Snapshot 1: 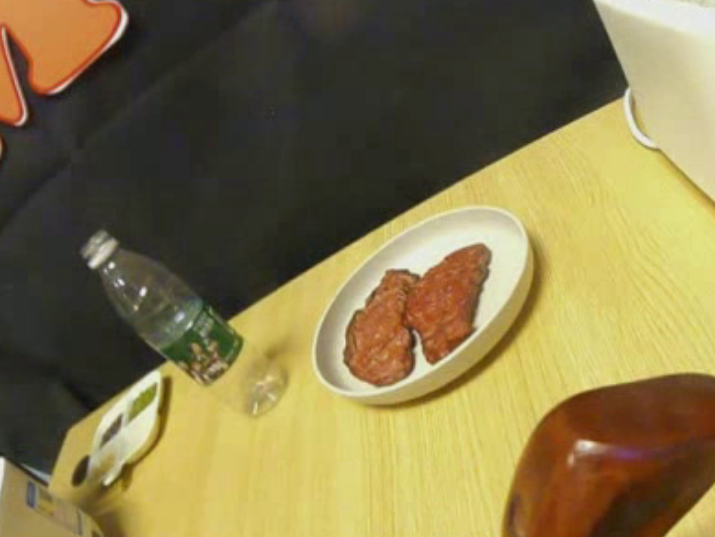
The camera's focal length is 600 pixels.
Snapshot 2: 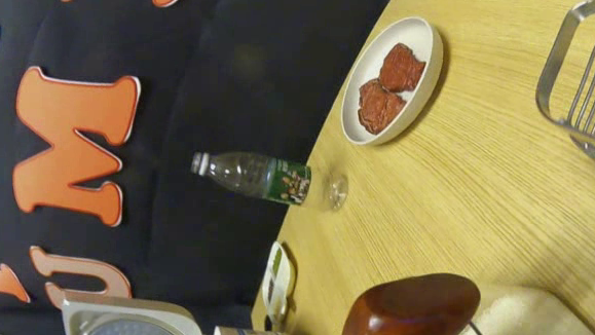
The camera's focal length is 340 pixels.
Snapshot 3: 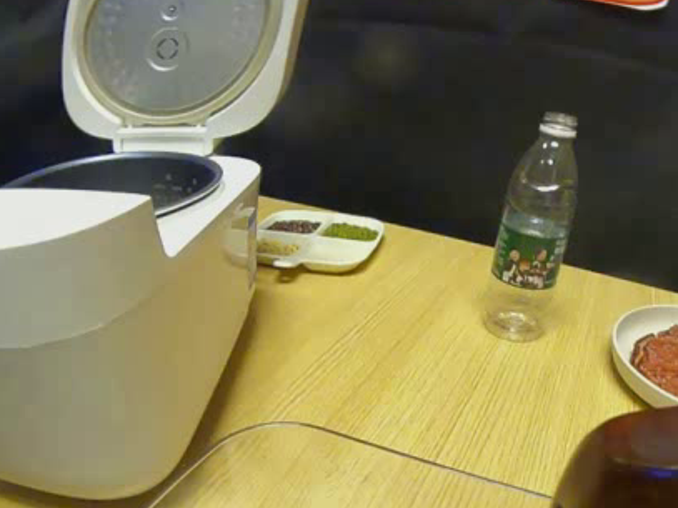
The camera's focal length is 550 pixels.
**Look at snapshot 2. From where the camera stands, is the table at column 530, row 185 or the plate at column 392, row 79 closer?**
The table is in front.

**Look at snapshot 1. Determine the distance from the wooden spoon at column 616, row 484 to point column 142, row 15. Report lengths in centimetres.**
65.8 centimeters

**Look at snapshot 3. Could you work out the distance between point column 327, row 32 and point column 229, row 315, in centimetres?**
Estimated: 53.7 centimeters.

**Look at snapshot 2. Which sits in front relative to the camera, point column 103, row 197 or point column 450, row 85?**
Point column 450, row 85 is the nearer one.

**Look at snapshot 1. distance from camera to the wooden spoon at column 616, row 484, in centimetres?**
6.7 centimeters from the camera.

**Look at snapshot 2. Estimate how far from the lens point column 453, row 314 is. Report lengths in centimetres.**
The depth is 6.7 centimeters.

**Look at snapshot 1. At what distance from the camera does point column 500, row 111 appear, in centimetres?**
Maybe 60.4 centimeters.

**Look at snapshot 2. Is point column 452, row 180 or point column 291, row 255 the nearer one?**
point column 452, row 180

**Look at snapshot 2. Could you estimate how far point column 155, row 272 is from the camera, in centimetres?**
That's 78.9 centimeters.

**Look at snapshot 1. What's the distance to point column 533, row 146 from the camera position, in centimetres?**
Looks like 59.4 centimeters.

